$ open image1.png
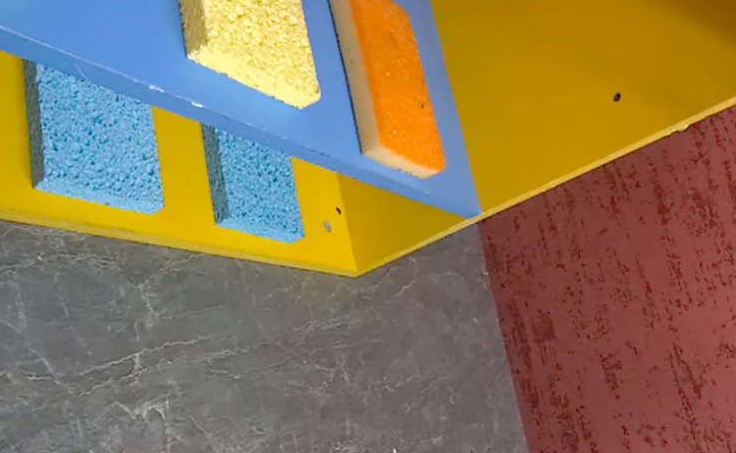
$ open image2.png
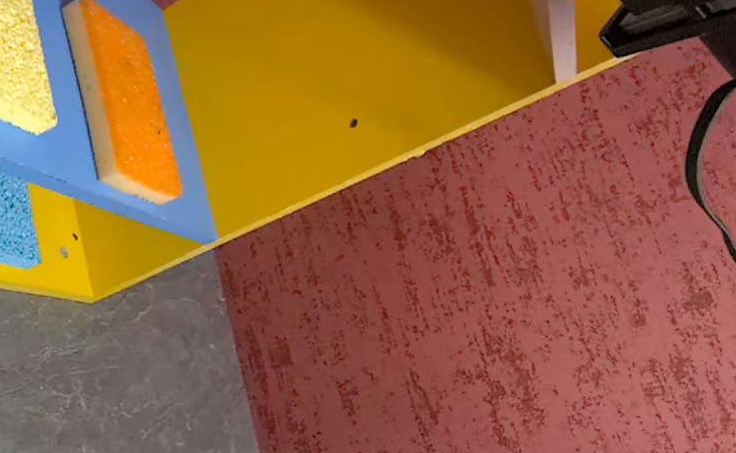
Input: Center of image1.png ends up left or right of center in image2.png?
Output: Left.
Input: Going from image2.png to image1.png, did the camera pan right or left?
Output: Left.
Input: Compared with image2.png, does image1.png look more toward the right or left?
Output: Left.
